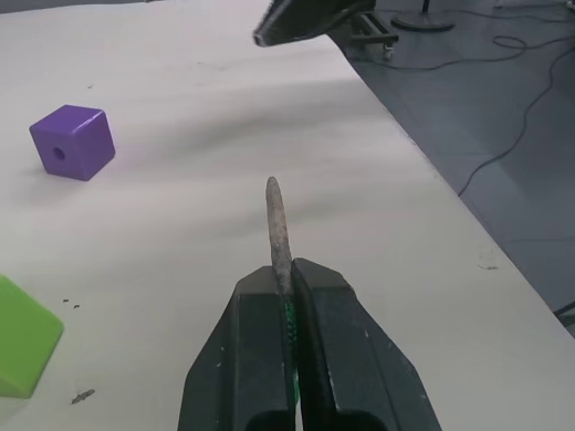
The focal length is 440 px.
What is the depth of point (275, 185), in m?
0.129
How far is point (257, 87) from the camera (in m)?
0.314
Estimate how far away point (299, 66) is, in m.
0.338
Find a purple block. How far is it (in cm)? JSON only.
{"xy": [72, 138], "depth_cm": 21.8}
